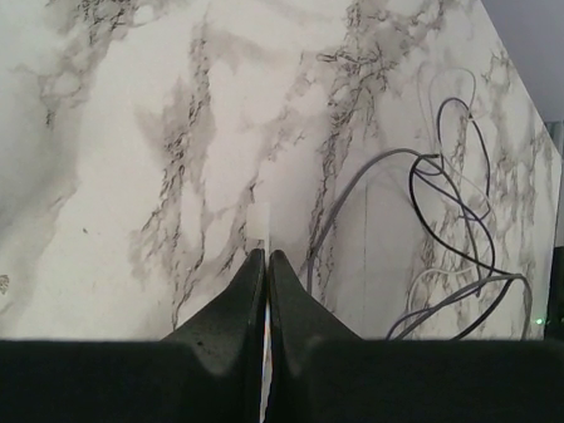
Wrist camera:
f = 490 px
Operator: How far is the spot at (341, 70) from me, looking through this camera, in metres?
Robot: approx. 0.322 m
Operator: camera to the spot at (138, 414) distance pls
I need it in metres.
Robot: approx. 0.031 m
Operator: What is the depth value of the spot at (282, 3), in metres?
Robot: approx. 0.290 m
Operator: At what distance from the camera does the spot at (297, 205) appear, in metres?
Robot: approx. 0.271 m
